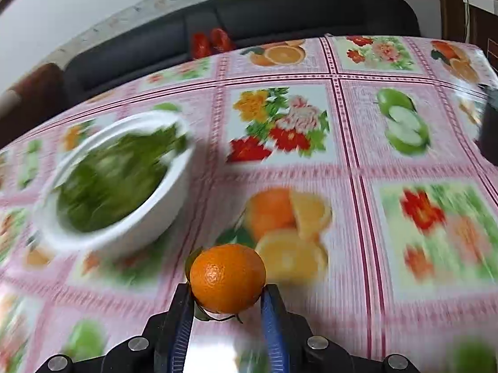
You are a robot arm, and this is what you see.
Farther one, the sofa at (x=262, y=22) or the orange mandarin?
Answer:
The sofa.
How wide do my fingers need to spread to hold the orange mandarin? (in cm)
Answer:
3.4 centimeters.
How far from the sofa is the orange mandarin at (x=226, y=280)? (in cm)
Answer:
120.0 centimeters.
